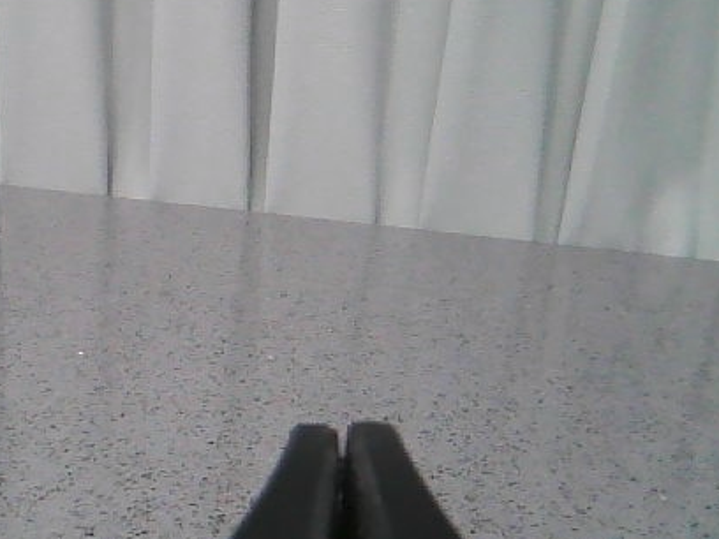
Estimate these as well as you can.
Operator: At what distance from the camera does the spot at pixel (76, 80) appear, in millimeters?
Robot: 758
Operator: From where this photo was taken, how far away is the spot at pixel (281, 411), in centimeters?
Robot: 40.5
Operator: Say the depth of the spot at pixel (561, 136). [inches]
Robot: 29.8
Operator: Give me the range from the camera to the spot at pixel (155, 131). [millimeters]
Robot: 761
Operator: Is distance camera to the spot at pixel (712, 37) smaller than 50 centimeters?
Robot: nope
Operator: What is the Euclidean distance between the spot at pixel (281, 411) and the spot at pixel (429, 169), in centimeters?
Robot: 39.5
